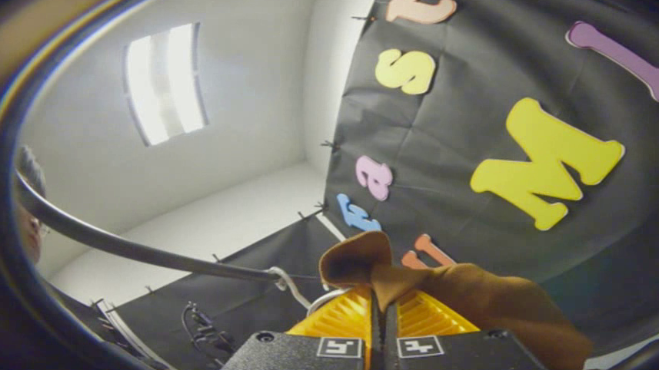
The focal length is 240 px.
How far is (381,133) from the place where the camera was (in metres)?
0.78

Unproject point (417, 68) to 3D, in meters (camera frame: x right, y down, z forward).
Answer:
(0.219, -0.380, 0.533)

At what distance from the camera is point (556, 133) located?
285 mm

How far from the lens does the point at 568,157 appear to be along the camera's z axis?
0.28m

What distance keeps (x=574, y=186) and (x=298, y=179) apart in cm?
193.5

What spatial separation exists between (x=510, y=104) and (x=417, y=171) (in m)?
0.40

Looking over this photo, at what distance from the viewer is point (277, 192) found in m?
2.01

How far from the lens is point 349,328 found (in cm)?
8.2

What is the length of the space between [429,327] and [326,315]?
49 mm

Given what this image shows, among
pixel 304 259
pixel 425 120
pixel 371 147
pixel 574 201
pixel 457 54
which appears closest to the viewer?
pixel 574 201

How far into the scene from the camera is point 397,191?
0.84 m

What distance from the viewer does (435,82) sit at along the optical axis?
509 millimetres

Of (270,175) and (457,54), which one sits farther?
(270,175)

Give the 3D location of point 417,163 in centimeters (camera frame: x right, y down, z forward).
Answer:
(27.3, -8.0, 70.2)

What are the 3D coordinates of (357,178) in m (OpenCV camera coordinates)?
(0.123, -0.033, 1.016)

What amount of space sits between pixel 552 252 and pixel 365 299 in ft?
2.17

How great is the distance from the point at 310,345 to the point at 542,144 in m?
0.56

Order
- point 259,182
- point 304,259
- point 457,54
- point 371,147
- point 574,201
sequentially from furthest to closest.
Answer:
point 259,182 → point 304,259 → point 371,147 → point 457,54 → point 574,201

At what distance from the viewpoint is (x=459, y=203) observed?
24.52 inches

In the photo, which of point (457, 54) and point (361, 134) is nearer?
point (457, 54)

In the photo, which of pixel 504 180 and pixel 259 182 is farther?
pixel 259 182

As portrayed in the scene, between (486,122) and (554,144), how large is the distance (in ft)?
0.59

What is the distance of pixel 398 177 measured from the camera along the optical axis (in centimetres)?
80.2
